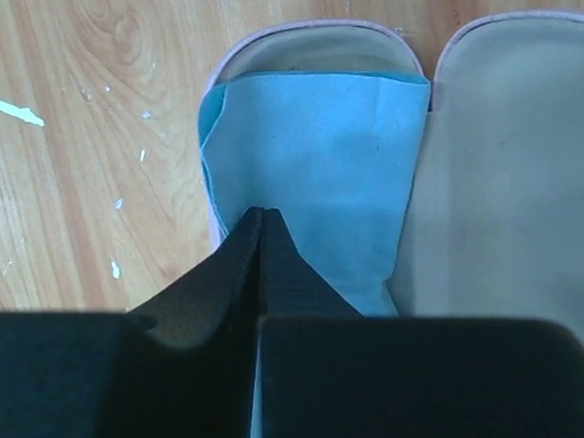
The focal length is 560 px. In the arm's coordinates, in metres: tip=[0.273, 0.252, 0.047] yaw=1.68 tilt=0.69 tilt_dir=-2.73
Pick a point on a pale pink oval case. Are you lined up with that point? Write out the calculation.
Pale pink oval case: pixel (547, 180)
Going straight down, the gripper lands at: (289, 191)
Gap right in the picture: about 0.073 m
Gap up in the picture: about 0.011 m
Picture right, in the arm's axes = (cos(yaw), sin(yaw)) = (cos(1.68), sin(1.68)) = (-0.109, 0.994)
Picture up, in the arm's axes = (-sin(yaw), cos(yaw)) = (-0.994, -0.109)
Move = gap right * picture right + gap up * picture up = 0.073 * (-0.109, 0.994) + 0.011 * (-0.994, -0.109) = (-0.019, 0.071) m
New position = tip + move = (0.273, 0.252) + (-0.019, 0.071) = (0.254, 0.323) m
Length of the move = sqrt((-0.019)^2 + 0.071^2) = 0.073 m
Lined up (within 0.02 m)? 0.073 >= 0.02, so no
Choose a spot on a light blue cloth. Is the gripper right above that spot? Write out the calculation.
Light blue cloth: pixel (325, 141)
Going straight down, the gripper lands at: (289, 191)
Gap right in the picture: about 0.015 m
Gap up in the picture: about 0.021 m
Picture right, in the arm's axes = (cos(yaw), sin(yaw)) = (cos(1.68), sin(1.68)) = (-0.109, 0.994)
Picture up, in the arm's axes = (-sin(yaw), cos(yaw)) = (-0.994, -0.109)
Move = gap right * picture right + gap up * picture up = 0.015 * (-0.109, 0.994) + 0.021 * (-0.994, -0.109) = (-0.023, 0.013) m
New position = tip + move = (0.273, 0.252) + (-0.023, 0.013) = (0.250, 0.265) m
Length of the move = sqrt((-0.023)^2 + 0.013^2) = 0.026 m
Lined up (within 0.02 m)? 0.026 >= 0.02, so no
